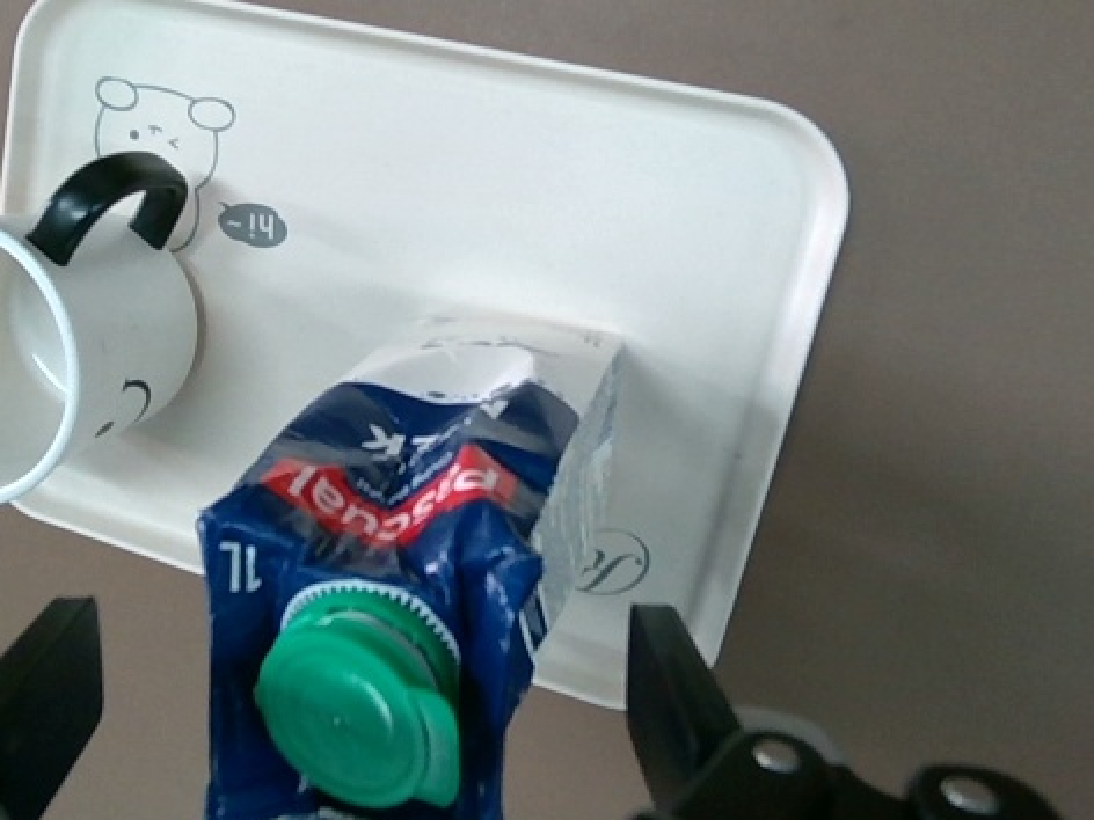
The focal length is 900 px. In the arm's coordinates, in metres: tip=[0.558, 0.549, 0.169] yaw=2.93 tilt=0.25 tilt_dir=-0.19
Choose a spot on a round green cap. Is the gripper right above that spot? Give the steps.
Round green cap: pixel (358, 689)
Where the gripper would land: (373, 626)
Gap right in the image: about 0.008 m
Gap up in the image: about 0.006 m, after correcting for the viewing angle (in raw pixels, the point is below the landing spot)
Image right, in the arm's axes = (cos(yaw), sin(yaw)) = (cos(2.93), sin(2.93)) = (-0.978, 0.210)
Image up, in the arm's axes = (-sin(yaw), cos(yaw)) = (-0.210, -0.978)
Move = gap right * image right + gap up * image up = 0.008 * (-0.978, 0.210) + 0.006 * (-0.210, -0.978) = (-0.009, -0.004) m
New position = tip + move = (0.558, 0.549) + (-0.009, -0.004) = (0.549, 0.545) m
Length of the move = sqrt((-0.009)^2 + (-0.004)^2) = 0.010 m
Lined up (within 0.02 m)? 0.010 < 0.02, so yes
